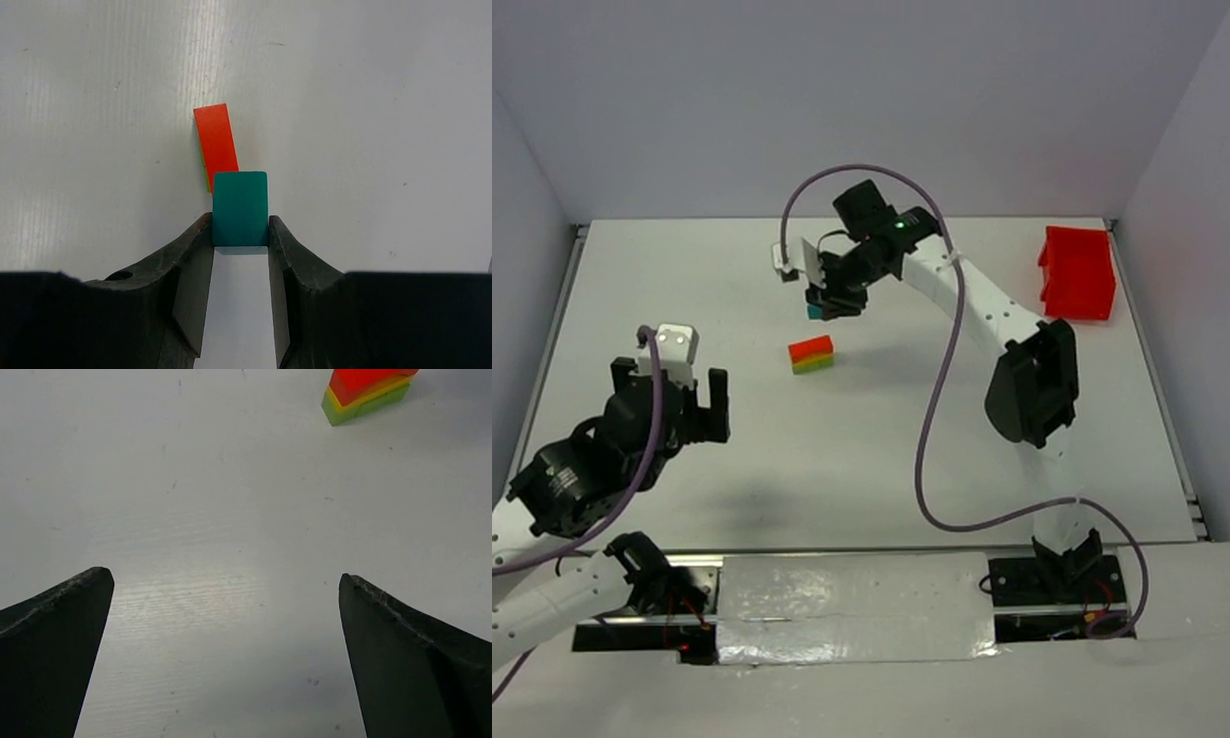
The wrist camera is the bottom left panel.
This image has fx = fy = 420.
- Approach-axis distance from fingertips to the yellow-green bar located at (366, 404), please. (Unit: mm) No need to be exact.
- The yellow-green bar located at (366, 404): 254 millimetres.
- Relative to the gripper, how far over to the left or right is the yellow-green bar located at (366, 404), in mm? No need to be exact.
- 120 millimetres right or so.
